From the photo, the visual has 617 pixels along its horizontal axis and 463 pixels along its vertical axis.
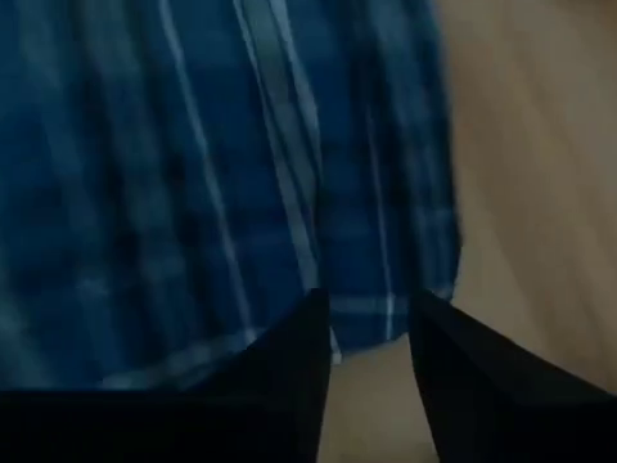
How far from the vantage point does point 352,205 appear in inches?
7.01

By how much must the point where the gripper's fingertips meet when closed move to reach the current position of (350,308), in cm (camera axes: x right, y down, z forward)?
(0.2, 1.3, 6.4)

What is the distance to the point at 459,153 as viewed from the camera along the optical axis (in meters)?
0.187

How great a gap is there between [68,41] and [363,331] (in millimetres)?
174

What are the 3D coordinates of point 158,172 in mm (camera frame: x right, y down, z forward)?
(-62, -24, 177)

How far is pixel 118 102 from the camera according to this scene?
0.584 ft

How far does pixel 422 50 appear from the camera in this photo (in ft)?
0.624

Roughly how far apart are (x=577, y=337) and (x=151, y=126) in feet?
0.677

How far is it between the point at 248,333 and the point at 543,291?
0.130 m

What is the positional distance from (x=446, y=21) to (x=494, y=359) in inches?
7.21

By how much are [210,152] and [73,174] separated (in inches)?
2.17

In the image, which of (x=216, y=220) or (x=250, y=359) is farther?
(x=216, y=220)

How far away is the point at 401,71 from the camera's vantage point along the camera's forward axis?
0.186 meters

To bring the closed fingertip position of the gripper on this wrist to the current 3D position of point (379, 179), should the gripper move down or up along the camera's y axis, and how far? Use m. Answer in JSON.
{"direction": "up", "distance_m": 0.042}

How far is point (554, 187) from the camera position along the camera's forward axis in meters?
0.186

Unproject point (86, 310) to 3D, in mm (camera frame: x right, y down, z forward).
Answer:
(-87, 31, 167)

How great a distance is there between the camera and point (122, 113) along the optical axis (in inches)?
6.99

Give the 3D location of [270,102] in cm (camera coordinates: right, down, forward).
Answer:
(-1.6, -5.6, 18.1)

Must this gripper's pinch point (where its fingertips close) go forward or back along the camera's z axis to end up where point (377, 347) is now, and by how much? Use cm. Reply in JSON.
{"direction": "forward", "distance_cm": 6.5}

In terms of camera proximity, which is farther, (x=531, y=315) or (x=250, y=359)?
(x=531, y=315)

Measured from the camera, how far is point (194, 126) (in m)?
0.179

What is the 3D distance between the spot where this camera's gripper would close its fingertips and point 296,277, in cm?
6.8

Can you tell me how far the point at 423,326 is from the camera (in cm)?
9.0

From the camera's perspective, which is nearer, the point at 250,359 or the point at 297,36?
the point at 250,359

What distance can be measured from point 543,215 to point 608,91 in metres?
0.073
